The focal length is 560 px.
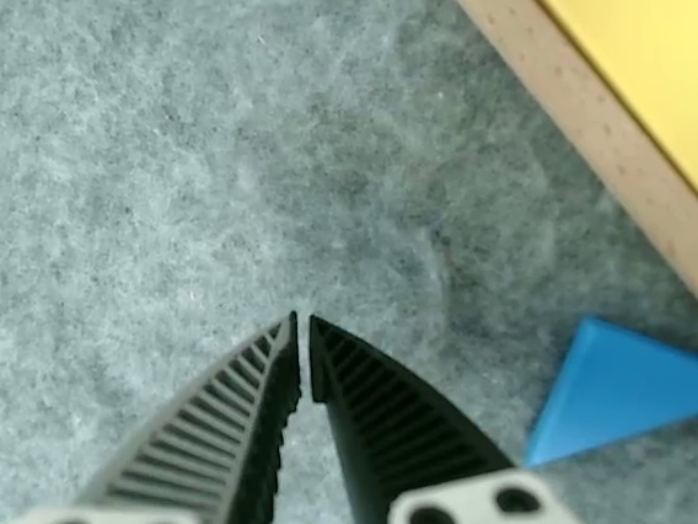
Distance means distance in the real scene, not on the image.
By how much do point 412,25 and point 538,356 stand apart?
85 millimetres

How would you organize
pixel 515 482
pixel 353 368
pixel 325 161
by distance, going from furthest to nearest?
1. pixel 325 161
2. pixel 353 368
3. pixel 515 482

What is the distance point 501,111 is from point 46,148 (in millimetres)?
123

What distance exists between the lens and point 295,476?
153 mm

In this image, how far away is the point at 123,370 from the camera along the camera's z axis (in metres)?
0.164

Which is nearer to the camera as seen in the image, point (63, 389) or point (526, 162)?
point (526, 162)

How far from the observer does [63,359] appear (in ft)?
0.549

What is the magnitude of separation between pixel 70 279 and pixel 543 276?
0.130 metres

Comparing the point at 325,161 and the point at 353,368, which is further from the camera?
the point at 325,161

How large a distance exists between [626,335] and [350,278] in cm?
6.5

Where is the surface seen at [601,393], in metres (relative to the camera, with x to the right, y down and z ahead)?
(0.056, 0.029, 0.124)

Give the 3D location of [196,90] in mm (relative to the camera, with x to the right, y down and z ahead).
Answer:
(-40, -44, 144)

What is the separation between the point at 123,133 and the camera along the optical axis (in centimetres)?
15.0

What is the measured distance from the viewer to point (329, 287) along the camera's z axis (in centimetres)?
14.6

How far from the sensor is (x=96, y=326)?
0.535 feet

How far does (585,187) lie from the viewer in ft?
0.420

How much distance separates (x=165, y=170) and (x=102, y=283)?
1.53 inches

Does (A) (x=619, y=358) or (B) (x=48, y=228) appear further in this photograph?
(B) (x=48, y=228)

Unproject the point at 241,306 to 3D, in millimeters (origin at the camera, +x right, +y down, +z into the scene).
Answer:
(-29, 12, 152)

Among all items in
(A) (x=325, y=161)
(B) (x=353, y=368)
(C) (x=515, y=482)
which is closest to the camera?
(C) (x=515, y=482)

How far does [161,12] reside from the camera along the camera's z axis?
0.464 ft

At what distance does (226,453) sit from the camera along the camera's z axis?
8.5cm

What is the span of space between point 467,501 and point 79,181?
134 millimetres
